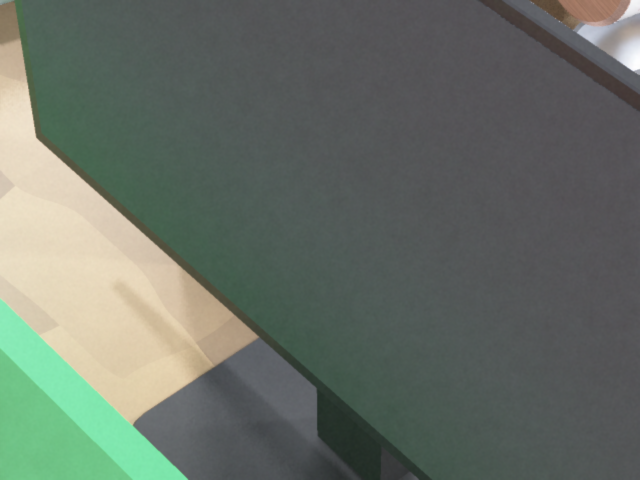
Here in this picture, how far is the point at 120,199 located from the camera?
1.174 m

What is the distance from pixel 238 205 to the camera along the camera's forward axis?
105.1 cm

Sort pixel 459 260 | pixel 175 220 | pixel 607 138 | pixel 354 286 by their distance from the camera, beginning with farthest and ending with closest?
pixel 175 220 > pixel 354 286 > pixel 459 260 > pixel 607 138

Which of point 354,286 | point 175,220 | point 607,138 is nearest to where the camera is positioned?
point 607,138

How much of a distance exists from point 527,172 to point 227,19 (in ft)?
0.679

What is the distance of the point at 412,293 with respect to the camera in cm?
94.9

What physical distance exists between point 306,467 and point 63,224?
0.261 metres

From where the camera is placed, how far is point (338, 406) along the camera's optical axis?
1.081 metres

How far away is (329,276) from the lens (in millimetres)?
1009

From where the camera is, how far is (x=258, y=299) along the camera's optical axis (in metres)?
1.092

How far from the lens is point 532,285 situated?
861 mm

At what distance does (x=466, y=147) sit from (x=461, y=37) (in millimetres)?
59

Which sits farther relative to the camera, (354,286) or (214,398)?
(214,398)

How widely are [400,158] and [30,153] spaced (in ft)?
1.613

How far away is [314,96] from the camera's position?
92.8 centimetres

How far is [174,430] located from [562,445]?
313 millimetres

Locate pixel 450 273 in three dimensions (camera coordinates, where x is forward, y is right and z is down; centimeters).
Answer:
(91.1, 6.1, 1.6)

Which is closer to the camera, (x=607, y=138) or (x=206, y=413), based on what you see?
(x=607, y=138)

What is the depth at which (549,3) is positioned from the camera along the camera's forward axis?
1.387m

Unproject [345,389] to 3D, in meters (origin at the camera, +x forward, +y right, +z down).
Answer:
(1.062, 0.014, 0.081)

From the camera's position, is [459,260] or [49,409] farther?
[49,409]

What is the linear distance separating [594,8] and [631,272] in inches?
17.97

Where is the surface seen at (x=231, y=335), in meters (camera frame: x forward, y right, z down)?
(1.214, -0.055, 0.059)
